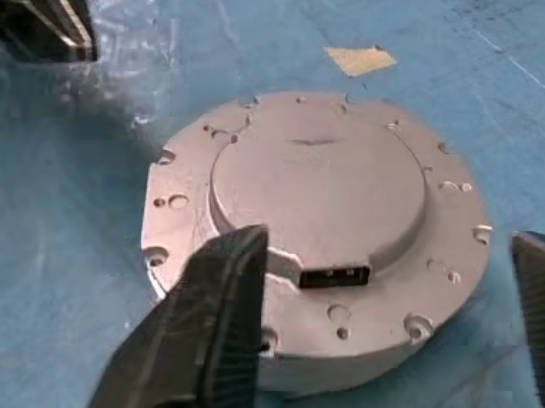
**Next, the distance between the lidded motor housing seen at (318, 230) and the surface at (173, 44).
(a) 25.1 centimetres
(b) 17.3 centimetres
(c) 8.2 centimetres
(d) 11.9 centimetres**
b

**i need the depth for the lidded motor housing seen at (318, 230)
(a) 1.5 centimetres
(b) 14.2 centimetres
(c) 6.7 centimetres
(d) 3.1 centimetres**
b

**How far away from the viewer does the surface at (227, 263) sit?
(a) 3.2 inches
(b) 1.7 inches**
a

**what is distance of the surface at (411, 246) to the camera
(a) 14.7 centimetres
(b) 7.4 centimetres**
a

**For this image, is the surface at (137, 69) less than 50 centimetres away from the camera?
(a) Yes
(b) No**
a

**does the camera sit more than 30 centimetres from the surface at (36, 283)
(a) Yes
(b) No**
b

